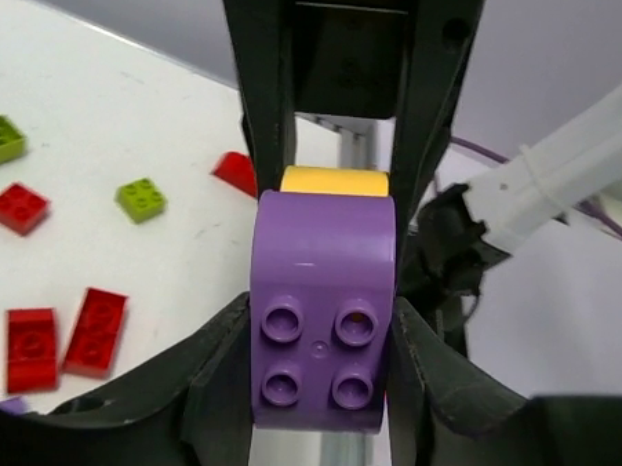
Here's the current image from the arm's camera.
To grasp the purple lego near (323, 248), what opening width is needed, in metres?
0.031
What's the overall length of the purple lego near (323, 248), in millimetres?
57
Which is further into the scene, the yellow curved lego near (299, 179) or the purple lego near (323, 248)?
yellow curved lego
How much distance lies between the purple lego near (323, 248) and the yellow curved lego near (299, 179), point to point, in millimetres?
44
